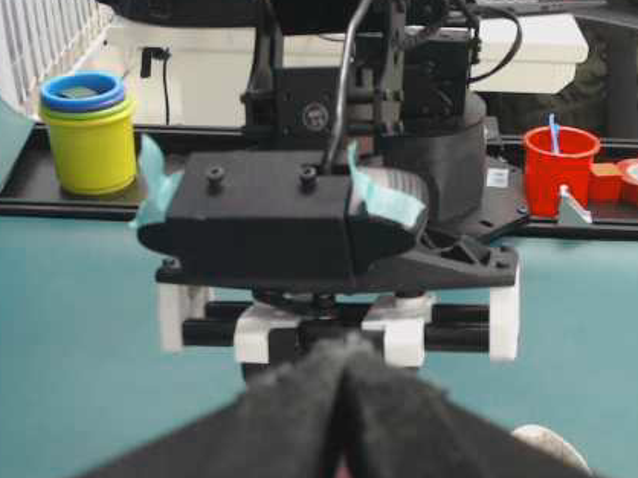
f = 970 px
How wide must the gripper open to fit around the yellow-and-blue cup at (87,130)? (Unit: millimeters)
72

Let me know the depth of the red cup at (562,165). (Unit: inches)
31.5

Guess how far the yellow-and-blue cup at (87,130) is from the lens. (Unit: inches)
31.9

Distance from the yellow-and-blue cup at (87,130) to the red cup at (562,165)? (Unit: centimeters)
39.5

